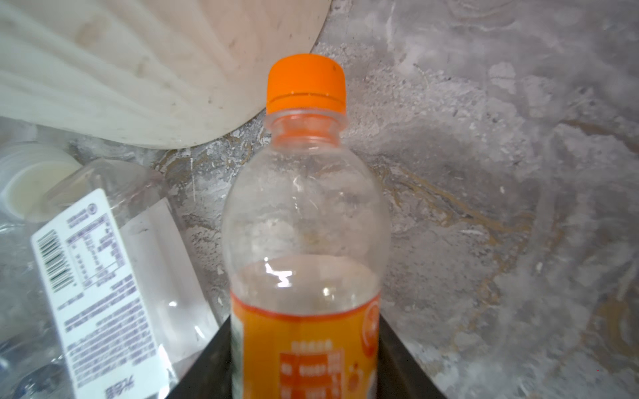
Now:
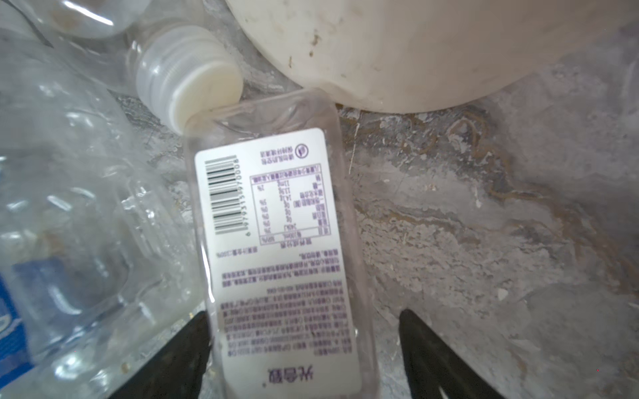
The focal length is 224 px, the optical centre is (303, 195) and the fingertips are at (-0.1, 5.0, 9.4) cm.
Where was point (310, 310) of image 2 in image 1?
[125, 329]
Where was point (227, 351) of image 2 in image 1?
[76, 384]
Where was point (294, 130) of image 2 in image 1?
[83, 196]
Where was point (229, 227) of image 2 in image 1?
[61, 284]
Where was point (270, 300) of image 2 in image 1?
[99, 331]
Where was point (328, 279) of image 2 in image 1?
[132, 300]
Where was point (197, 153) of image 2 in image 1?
[32, 236]
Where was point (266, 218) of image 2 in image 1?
[82, 268]
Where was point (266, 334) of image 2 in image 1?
[100, 361]
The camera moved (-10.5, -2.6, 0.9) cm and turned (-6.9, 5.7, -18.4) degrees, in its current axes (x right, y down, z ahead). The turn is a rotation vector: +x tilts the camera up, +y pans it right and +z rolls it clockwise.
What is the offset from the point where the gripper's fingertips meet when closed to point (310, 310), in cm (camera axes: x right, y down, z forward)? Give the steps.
Match in image 1: (125, 329)
Lens distortion: small
Without the rotation = (125, 329) rotated by (6.9, -5.7, 18.4) degrees = (64, 238)
Shift in x = 64 − 310 = -246 px
Pixels from centre = 64 − 303 = -239 px
Depth = (focal length × move right − pixels from centre × move ahead) / shift = (224 × (-10.5) − (-239) × 0.9) / (-246) = (-2352 − (-215.1)) / (-246) = -2136.9 / (-246) = 8.7 cm
Right of the camera ≈ 0.3 cm
Down from the camera ≈ 4.2 cm
From the fingertips = (right, down, depth) − fingertips = (0.3, 4.2, 8.7) − (-0.1, 5.0, 9.4) = (0.4, -0.8, -0.7) cm
Between the fingers? maybe
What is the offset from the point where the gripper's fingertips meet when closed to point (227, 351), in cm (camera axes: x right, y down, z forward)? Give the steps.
Match in image 1: (76, 384)
Lens distortion: small
Without the rotation = (76, 384) rotated by (6.9, -5.7, 18.4) degrees = (-3, 277)
Shift in x = -3 − 227 = -230 px
Pixels from centre = -3 − 303 = -306 px
Depth = (focal length × move right − pixels from centre × move ahead) / shift = (224 × (-10.5) − (-306) × 0.9) / (-230) = (-2352 − (-275.4)) / (-230) = -2076.6 / (-230) = 9.0 cm
Right of the camera ≈ -3.1 cm
Down from the camera ≈ 5.9 cm
From the fingertips = (right, down, depth) − fingertips = (-3.1, 5.9, 9.0) − (-0.1, 5.0, 9.4) = (-3.0, 0.9, -0.4) cm
Between the fingers? maybe
